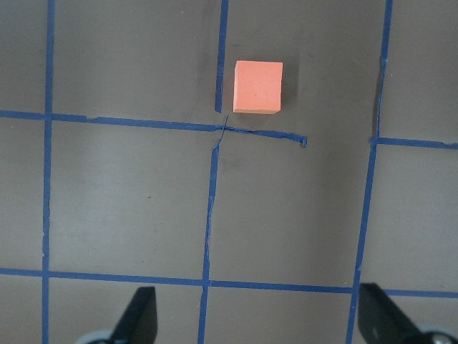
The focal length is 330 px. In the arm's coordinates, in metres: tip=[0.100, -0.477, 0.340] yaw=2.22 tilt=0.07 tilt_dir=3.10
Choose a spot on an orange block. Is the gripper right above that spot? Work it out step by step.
Orange block: at (258, 79)
Where the gripper would land: (230, 200)
Gap right in the picture ≈ 0.038 m
Gap up in the picture ≈ 0.163 m
Picture right, in the arm's axes = (cos(yaw), sin(yaw)) = (cos(2.22), sin(2.22)) = (-0.605, 0.797)
Picture up, in the arm's axes = (-sin(yaw), cos(yaw)) = (-0.797, -0.605)
Move = gap right · picture right + gap up · picture up = 0.038 · (-0.605, 0.797) + 0.163 · (-0.797, -0.605) = (-0.153, -0.068) m
Goal = tip + move = (0.100, -0.477) + (-0.153, -0.068) = (-0.053, -0.545) m
Length of the move = √((-0.153)² + (-0.068)²) = 0.167 m
Lined up (within 0.02 m)? 0.167 ≥ 0.02, so no
